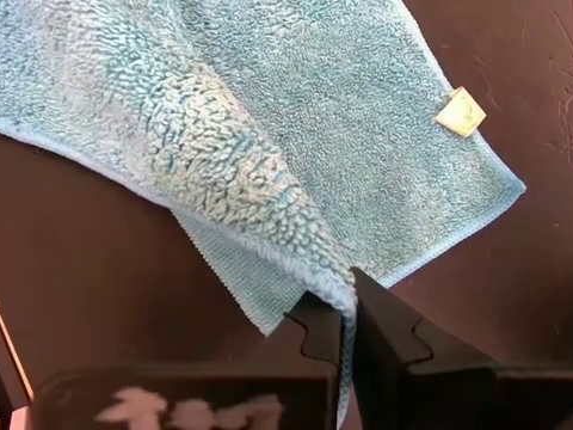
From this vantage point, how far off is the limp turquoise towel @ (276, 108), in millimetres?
~184 millimetres.
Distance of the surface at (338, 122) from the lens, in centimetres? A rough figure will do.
~19 centimetres.
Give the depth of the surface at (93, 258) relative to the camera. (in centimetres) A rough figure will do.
~18 centimetres.
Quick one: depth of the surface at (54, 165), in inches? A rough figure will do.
~7 inches.
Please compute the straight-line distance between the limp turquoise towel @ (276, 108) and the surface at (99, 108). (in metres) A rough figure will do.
~0.08 metres.
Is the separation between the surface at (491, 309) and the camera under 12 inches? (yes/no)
Yes.
